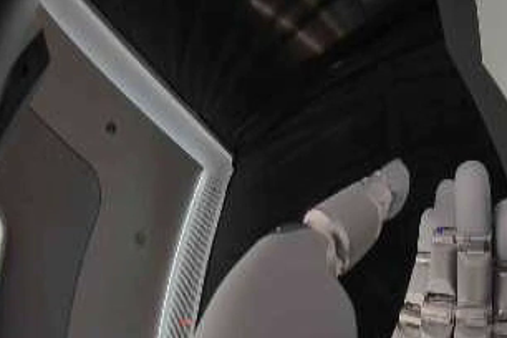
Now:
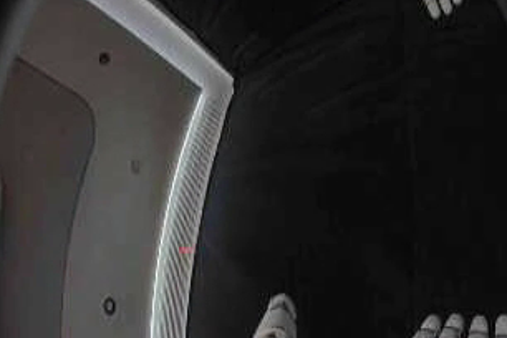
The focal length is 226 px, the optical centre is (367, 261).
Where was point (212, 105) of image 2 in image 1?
[213, 183]
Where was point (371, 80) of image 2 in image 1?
[360, 166]
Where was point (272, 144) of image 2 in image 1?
[270, 227]
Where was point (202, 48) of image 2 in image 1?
[203, 128]
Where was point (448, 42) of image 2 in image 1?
[427, 124]
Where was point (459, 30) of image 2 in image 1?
[437, 117]
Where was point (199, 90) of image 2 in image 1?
[200, 168]
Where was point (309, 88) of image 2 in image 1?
[303, 173]
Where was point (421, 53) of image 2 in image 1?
[404, 138]
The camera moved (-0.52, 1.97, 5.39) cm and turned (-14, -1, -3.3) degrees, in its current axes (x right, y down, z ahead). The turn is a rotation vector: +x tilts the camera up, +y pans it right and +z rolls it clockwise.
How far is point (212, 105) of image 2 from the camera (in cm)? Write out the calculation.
Match in image 1: (213, 183)
Lens distortion: too large to triangulate
Depth ≈ 128.5 cm
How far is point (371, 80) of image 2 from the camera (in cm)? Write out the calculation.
Match in image 1: (360, 166)
Lens distortion: too large to triangulate
Depth ≈ 75.4 cm
